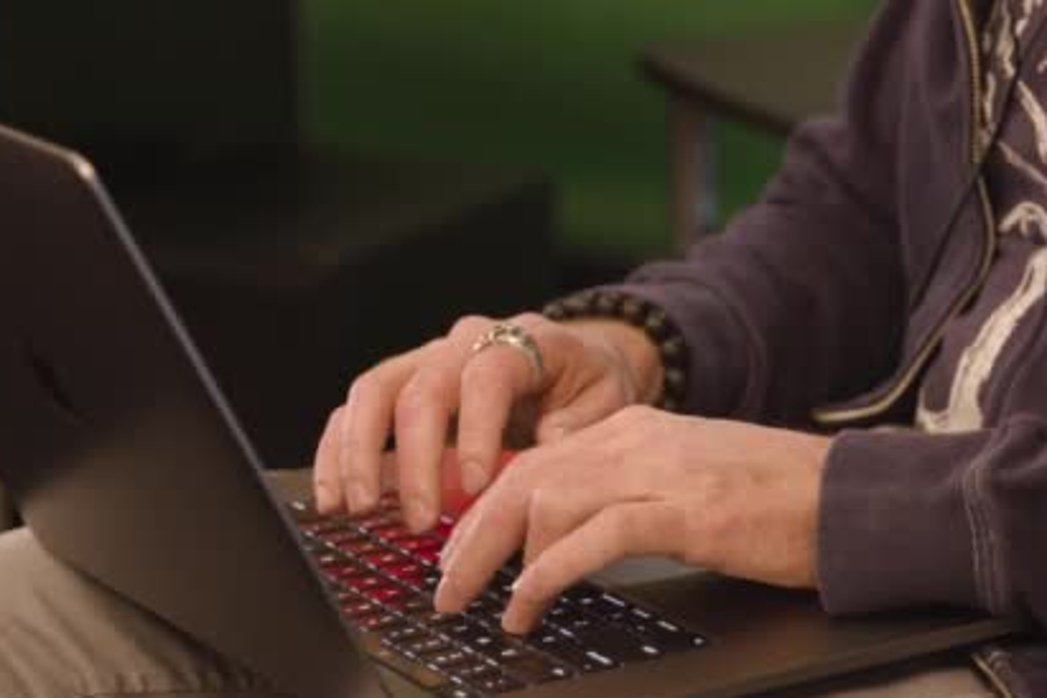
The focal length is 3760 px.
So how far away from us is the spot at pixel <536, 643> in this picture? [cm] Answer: 158.0 cm from the camera.
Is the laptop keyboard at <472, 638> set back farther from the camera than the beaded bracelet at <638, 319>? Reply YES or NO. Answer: NO
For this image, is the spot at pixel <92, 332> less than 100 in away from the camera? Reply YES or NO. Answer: YES
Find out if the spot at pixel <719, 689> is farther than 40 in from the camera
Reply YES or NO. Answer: YES
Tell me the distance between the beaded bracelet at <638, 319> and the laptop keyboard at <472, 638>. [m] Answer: Estimated: 0.373 m.
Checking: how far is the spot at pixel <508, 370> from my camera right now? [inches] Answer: Roughly 69.1 in from the viewpoint.
